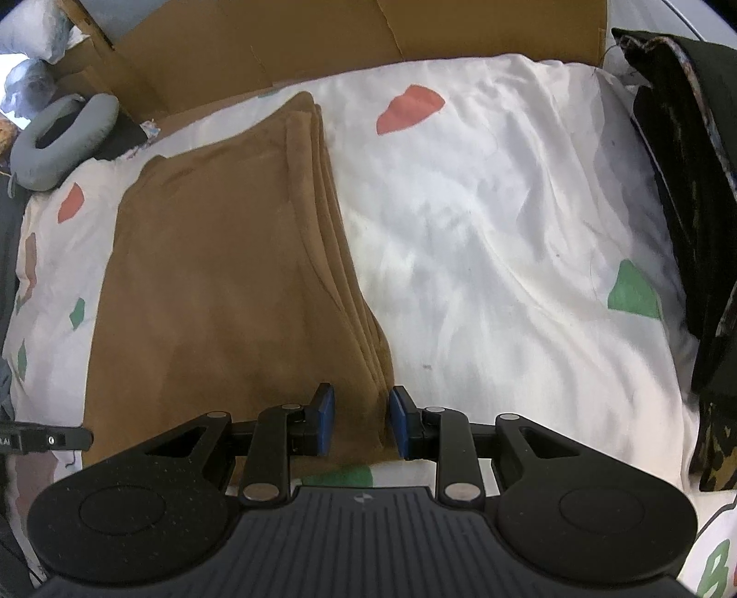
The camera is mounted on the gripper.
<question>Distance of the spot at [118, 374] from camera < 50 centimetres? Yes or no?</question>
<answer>yes</answer>
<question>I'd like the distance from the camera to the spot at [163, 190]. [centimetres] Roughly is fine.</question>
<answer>30 centimetres or so.</answer>
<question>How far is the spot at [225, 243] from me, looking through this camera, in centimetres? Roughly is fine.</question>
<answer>23 centimetres, roughly.</answer>
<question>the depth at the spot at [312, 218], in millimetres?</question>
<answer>Its depth is about 205 millimetres.</answer>
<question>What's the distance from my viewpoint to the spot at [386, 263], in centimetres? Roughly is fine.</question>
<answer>I'd estimate 22 centimetres.</answer>
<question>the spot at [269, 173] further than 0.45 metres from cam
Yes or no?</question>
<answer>no</answer>
